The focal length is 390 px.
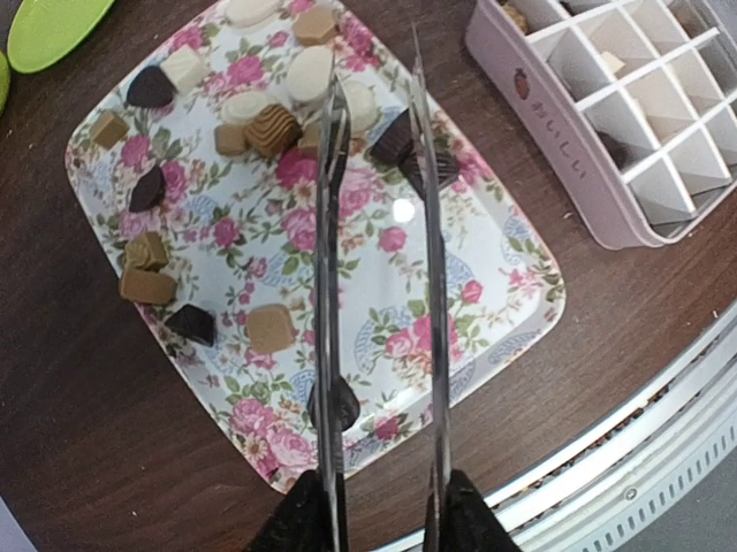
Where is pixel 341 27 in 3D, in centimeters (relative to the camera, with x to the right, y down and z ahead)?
(-2.4, -16.5, 20.8)

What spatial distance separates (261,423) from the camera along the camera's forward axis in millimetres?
223

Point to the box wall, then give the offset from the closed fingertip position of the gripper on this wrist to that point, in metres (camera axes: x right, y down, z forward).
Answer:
[553,145], offset (0.103, -0.137, 0.112)

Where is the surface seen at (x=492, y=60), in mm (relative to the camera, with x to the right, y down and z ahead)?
(69, -138, 202)

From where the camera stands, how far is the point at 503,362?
0.21 metres

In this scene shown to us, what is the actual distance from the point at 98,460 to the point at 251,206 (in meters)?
0.24

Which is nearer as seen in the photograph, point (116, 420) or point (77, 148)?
point (77, 148)

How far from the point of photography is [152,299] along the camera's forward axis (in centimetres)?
20.2

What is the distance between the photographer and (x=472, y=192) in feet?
0.71

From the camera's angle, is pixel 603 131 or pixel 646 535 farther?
pixel 646 535

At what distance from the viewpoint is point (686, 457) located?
22.6 centimetres

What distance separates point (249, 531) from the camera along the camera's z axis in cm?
23.3

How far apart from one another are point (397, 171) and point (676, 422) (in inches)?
11.08

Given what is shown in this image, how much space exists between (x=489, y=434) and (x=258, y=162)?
0.22m

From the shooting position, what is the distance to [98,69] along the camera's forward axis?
0.22 meters

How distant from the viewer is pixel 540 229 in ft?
0.73

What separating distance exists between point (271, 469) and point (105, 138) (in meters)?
0.24
